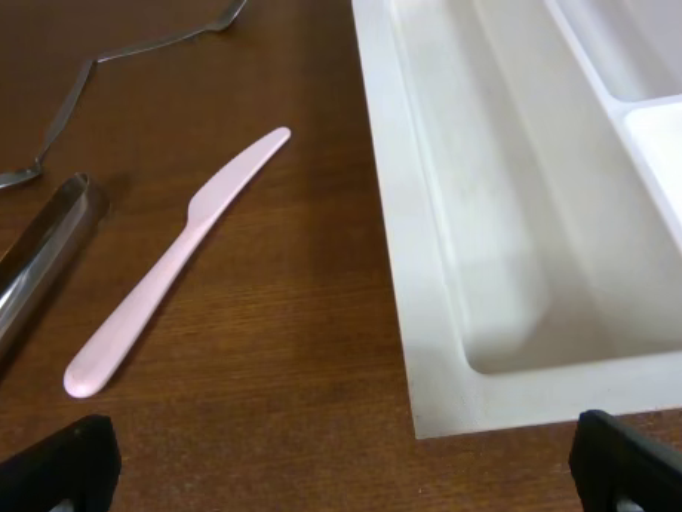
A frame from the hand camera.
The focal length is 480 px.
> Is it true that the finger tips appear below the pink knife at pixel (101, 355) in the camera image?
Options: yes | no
yes
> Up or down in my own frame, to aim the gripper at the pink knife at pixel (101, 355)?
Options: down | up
down
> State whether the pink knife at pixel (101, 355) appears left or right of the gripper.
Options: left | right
left
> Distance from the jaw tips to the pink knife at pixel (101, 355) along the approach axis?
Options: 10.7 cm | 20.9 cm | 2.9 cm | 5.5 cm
10.7 cm
